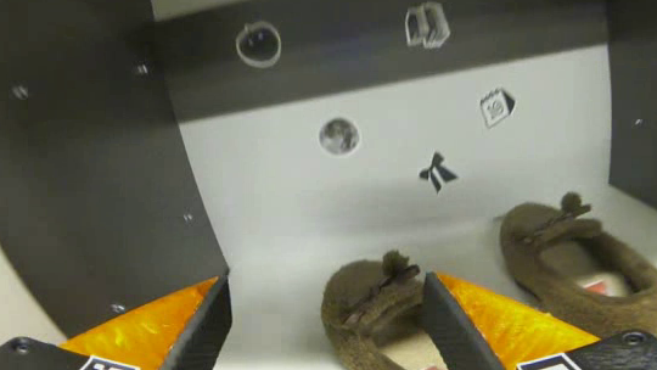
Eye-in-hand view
How far away from the viewer does the spot at 152,209 sit?
[1] 11.9 in [2] 22.8 in [3] 6.3 in [4] 43.5 in
1
Given the spot at 23,74 and the spot at 329,250, return the one closer to the camera.
[1] the spot at 23,74 [2] the spot at 329,250
1
Tell me the distance from the camera to the spot at 368,353.
[1] 9.4 in [2] 4.7 in [3] 36.5 in [4] 18.5 in
1
Find the depth of the spot at 102,320.
[1] 15.4 in [2] 4.1 in [3] 2.1 in [4] 8.0 in
4
So how far away from us is the spot at 365,144 in this picture?
[1] 15.5 in [2] 26.8 in
1
